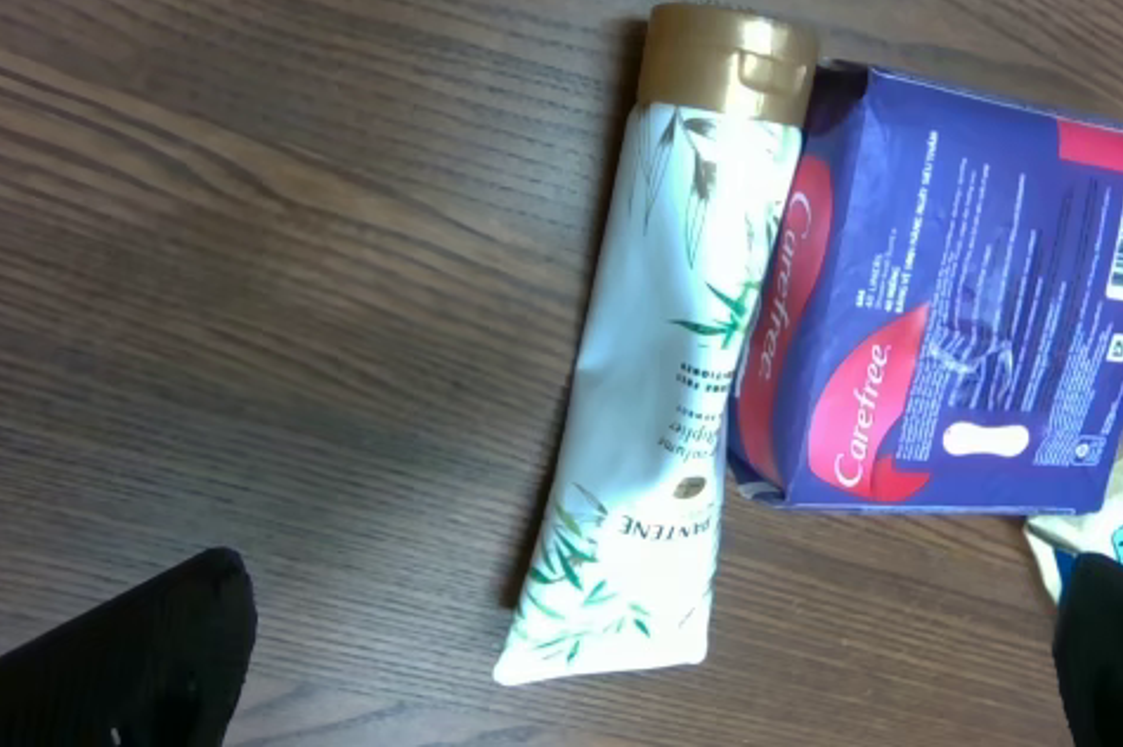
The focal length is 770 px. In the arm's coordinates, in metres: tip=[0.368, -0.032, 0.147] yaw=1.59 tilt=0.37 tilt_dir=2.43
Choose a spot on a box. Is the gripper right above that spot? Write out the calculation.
Box: pixel (942, 365)
Going straight down, the gripper lands at: (518, 342)
Offset right in the image ≈ 0.111 m
Offset up in the image ≈ 0.001 m
Image right, in the arm's axes = (cos(yaw), sin(yaw)) = (cos(1.59), sin(1.59)) = (-0.019, 1.000)
Image up, in the arm's axes = (-sin(yaw), cos(yaw)) = (-1.000, -0.019)
Move = offset right * image right + offset up * image up = 0.111 * (-0.019, 1.000) + 0.001 * (-1.000, -0.019) = (-0.003, 0.111) m
New position = tip + move = (0.368, -0.032) + (-0.003, 0.111) = (0.365, 0.079) m
Distance to move = sqrt((-0.003)^2 + 0.111^2) = 0.111 m
Lined up (within 0.02 m)? 0.111 >= 0.02, so no
